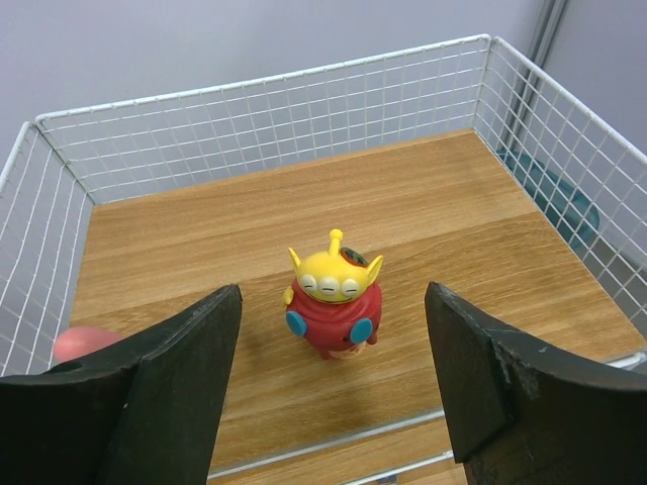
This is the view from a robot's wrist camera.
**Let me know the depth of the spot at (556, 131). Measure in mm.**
788 millimetres.

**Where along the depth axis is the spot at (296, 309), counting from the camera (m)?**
0.160 metres.

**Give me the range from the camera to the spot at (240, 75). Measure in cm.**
46.6 centimetres.

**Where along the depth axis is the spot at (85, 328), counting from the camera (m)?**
0.133 metres.

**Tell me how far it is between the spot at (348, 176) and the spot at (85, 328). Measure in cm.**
19.4 centimetres.

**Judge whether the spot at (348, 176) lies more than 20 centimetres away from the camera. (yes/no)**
Yes.

